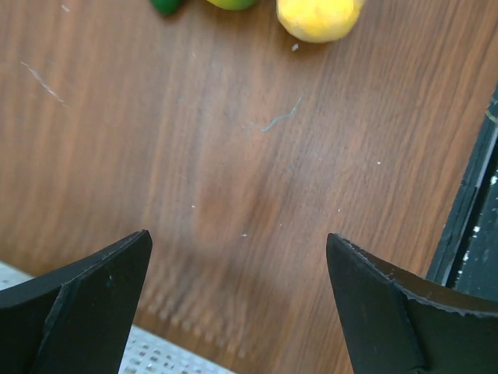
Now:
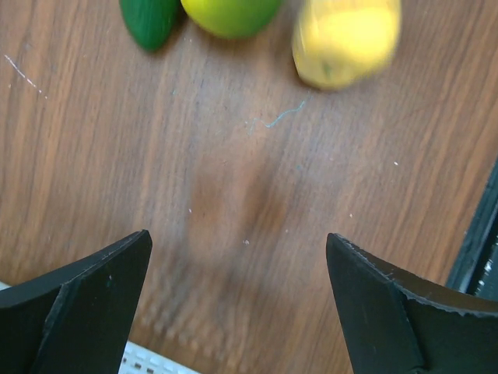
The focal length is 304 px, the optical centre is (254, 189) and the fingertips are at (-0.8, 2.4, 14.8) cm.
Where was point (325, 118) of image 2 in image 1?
[314, 122]
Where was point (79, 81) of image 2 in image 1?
[95, 92]
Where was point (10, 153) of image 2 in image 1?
[32, 155]
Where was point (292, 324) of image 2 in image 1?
[287, 311]
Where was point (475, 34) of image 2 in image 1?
[445, 48]
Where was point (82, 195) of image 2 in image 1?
[96, 193]
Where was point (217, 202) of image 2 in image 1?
[217, 198]
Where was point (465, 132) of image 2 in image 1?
[440, 135]
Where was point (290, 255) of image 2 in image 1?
[284, 247]
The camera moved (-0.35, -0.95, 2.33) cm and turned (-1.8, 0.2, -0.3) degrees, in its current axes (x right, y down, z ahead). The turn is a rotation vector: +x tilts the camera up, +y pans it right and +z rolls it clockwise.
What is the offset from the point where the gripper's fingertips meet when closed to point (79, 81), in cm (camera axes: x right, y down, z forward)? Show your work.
In image 1: (95, 92)
Lens distortion: small
Corrected for the turn = (95, 92) rotated by (1.8, -0.2, 0.3) degrees = (92, 80)
Parallax in x = 92 - 79 = 13 px
Pixels from centre = 92 - 254 = -162 px
Depth = (focal length × move right - pixels from centre × move ahead) / parallax = (304 × (-0.35) - (-162) × 2.33) / 13 = (-106.4 - (-377.46)) / 13 = 271.06 / 13 = 20.9 cm
Right of the camera ≈ -12.2 cm
Down from the camera ≈ -7.5 cm
From the fingertips = (right, down, depth) - fingertips = (-12.2, -7.5, 20.9) - (-0.8, 2.4, 14.8) = (-11.4, -9.9, 6.1) cm
Between the fingers? no
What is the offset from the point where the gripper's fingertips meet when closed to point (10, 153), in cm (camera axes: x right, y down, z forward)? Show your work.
In image 1: (32, 155)
Lens distortion: small
Corrected for the turn = (32, 155) rotated by (1.8, -0.2, 0.3) degrees = (30, 144)
Parallax in x = 30 - 10 = 20 px
Pixels from centre = 30 - 254 = -224 px
Depth = (focal length × move right - pixels from centre × move ahead) / parallax = (304 × (-0.35) - (-224) × 2.33) / 20 = (-106.4 - (-521.92)) / 20 = 415.52 / 20 = 20.8 cm
Right of the camera ≈ -16.9 cm
Down from the camera ≈ -2.5 cm
From the fingertips = (right, down, depth) - fingertips = (-16.9, -2.5, 20.8) - (-0.8, 2.4, 14.8) = (-16.1, -4.9, 6.0) cm
Between the fingers? no
